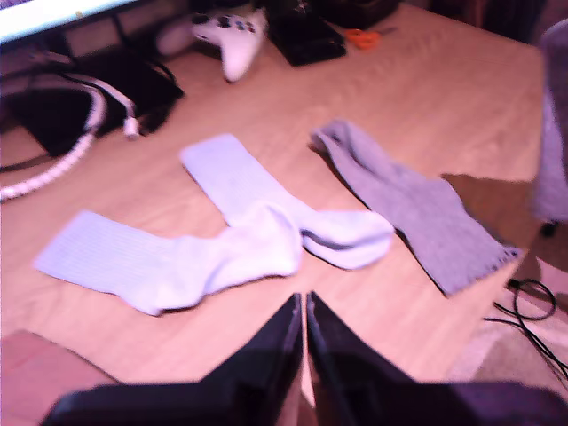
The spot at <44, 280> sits 15.0 inches from the camera.
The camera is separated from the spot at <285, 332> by 4.0 inches.
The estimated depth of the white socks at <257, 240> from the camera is 15.4 inches.
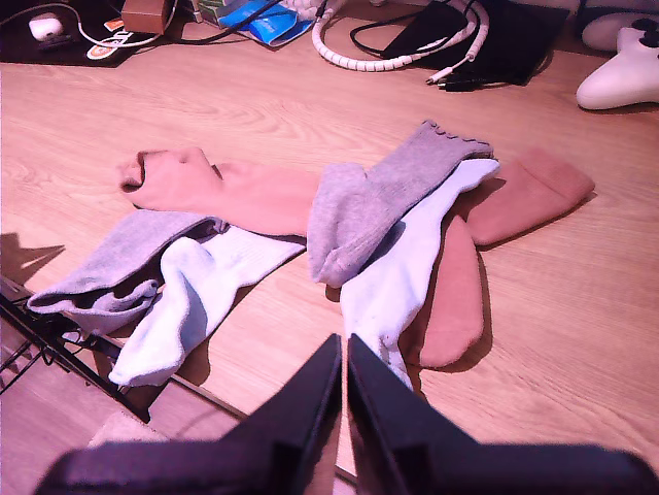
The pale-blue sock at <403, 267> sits 13.1 inches from the camera.
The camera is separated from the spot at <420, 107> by 20.1 inches.
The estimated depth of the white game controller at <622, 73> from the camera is 17.3 inches.
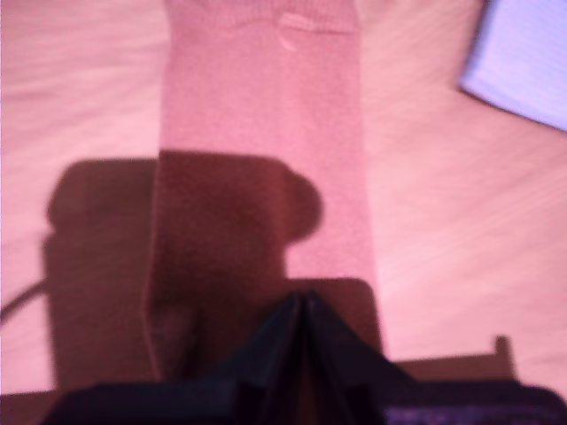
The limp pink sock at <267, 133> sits 5.5 inches from the camera.
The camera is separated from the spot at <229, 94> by 5.5 inches.
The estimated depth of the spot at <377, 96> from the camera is 6.1 inches.
